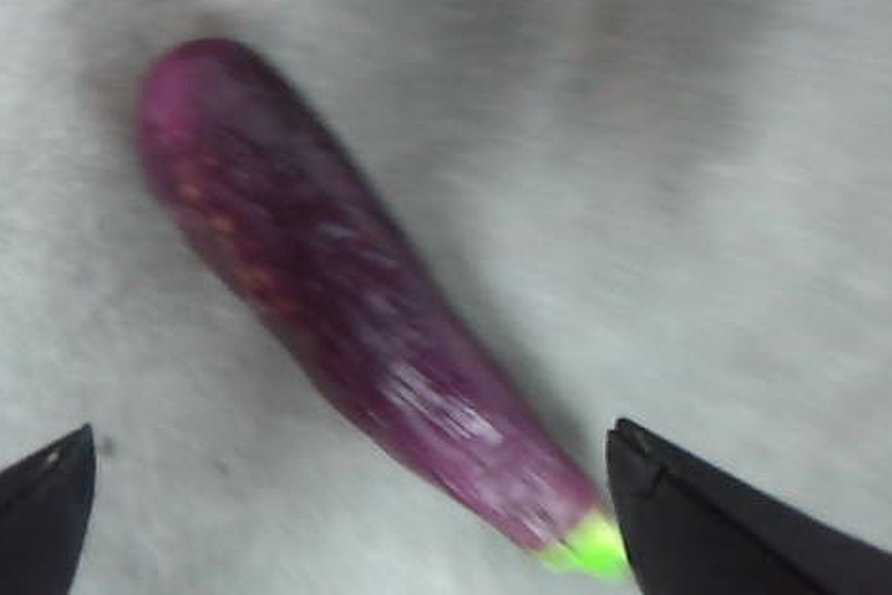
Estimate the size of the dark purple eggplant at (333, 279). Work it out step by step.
Physical size ~ 15.9 cm
Edges: (158, 60), (564, 568)
Size in the image = sqrt((564 - 158)**2 + (568 - 60)**2) = 650 px
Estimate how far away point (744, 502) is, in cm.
10.2
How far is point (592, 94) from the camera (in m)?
0.230
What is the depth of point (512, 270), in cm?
23.1
